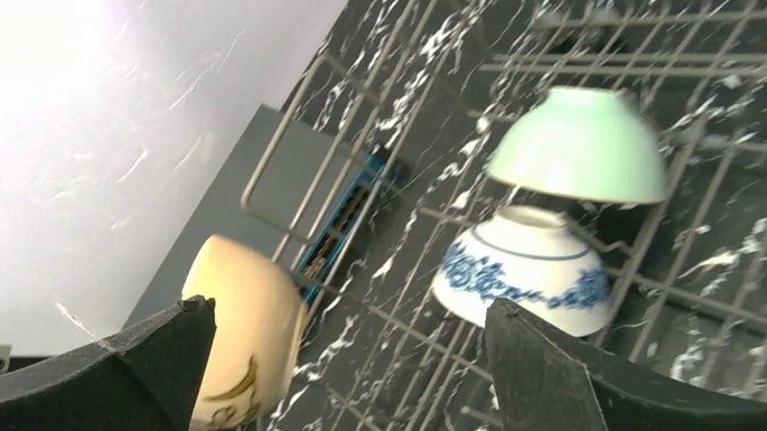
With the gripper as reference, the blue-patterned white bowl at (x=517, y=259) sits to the right.
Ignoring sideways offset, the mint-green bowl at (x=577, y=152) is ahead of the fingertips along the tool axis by 151 millimeters.
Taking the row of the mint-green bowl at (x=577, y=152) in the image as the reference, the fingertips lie below it.
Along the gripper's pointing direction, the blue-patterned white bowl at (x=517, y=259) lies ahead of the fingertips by 99 millimeters.
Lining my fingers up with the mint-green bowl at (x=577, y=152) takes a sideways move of 136 millimeters to the right.
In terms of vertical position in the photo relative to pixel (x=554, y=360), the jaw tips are further up.
